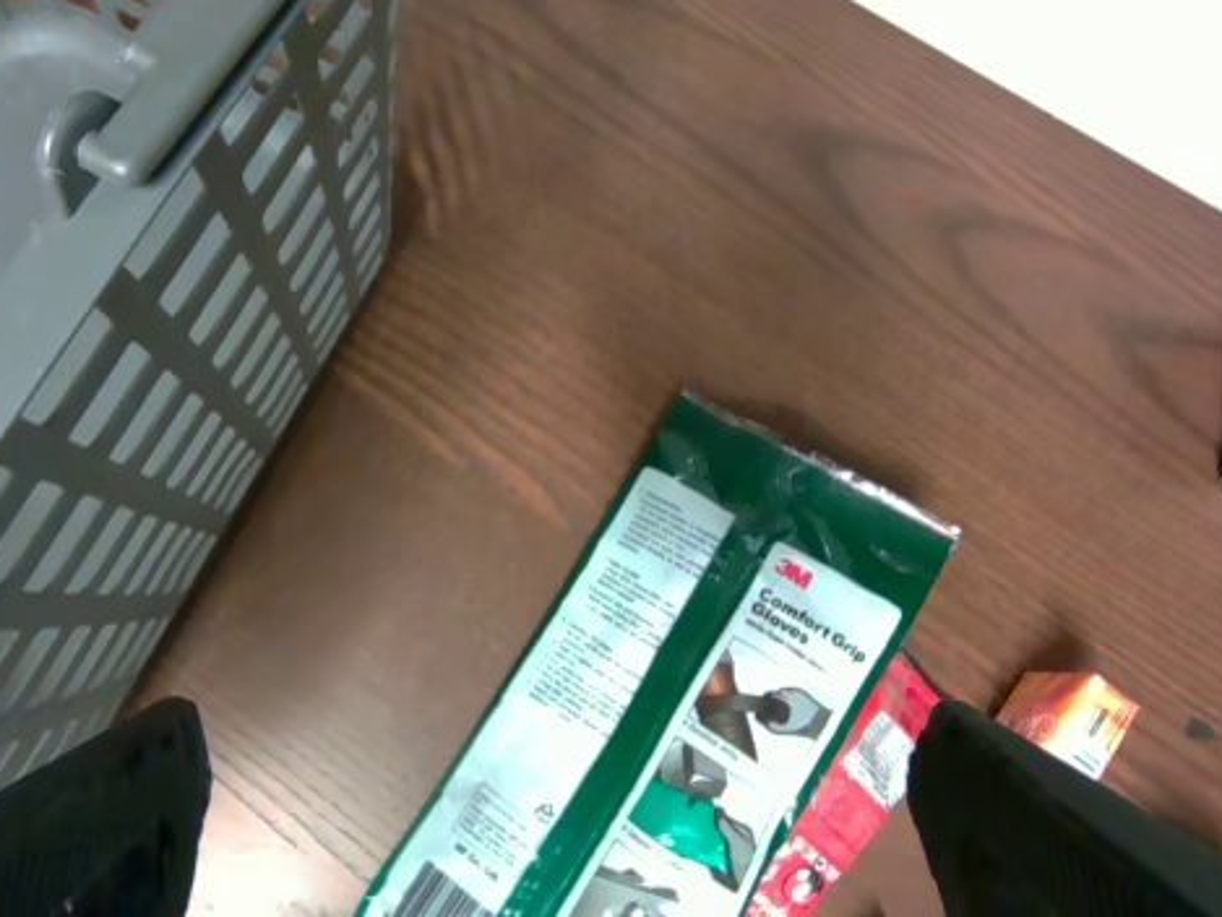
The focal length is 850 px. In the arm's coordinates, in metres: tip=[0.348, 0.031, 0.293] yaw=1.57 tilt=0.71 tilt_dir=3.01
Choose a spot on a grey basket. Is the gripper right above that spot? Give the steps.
Grey basket: at (29, 332)
Where the gripper would land: (476, 680)
Offset right in the picture ≈ -0.092 m
Offset up in the picture ≈ 0.070 m
Picture right, in the arm's axes = (cos(yaw), sin(yaw)) = (cos(1.57), sin(1.57)) = (0.001, 1.000)
Picture up, in the arm's axes = (-sin(yaw), cos(yaw)) = (-1.000, 0.001)
Move = offset right × picture right + offset up × picture up = -0.092 × (0.001, 1.000) + 0.070 × (-1.000, 0.001) = (-0.070, -0.092) m
Goal = tip + move = (0.348, 0.031) + (-0.070, -0.092) = (0.278, -0.061) m
Distance to move = √((-0.070)² + (-0.092)²) = 0.116 m
Lined up (within 0.02 m)? 0.116 ≥ 0.02, so no
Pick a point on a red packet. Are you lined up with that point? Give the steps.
Red packet: at (863, 785)
Where the gripper would land: (476, 680)
Offset right in the picture ≈ 0.164 m
Offset up in the picture ≈ -0.042 m
Picture right, in the arm's axes = (cos(yaw), sin(yaw)) = (cos(1.57), sin(1.57)) = (0.001, 1.000)
Picture up, in the arm's axes = (-sin(yaw), cos(yaw)) = (-1.000, 0.001)
Move = offset right × picture right + offset up × picture up = 0.164 × (0.001, 1.000) + (-0.042) × (-1.000, 0.001) = (0.042, 0.164) m
Goal = tip + move = (0.348, 0.031) + (0.042, 0.164) = (0.390, 0.195) m
Distance to move = √(0.042² + 0.164²) = 0.169 m
Lined up (within 0.02 m)? 0.169 ≥ 0.02, so no
